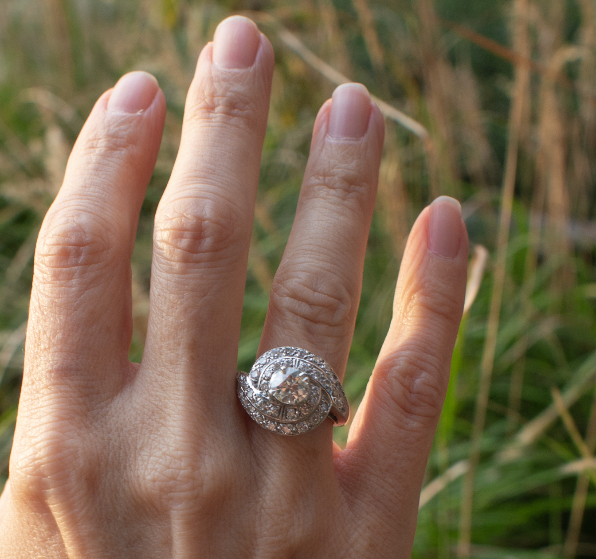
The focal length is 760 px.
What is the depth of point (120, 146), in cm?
17.2
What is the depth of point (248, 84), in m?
0.172
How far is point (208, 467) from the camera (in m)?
0.153
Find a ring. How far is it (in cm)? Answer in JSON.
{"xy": [292, 391], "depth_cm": 15.1}
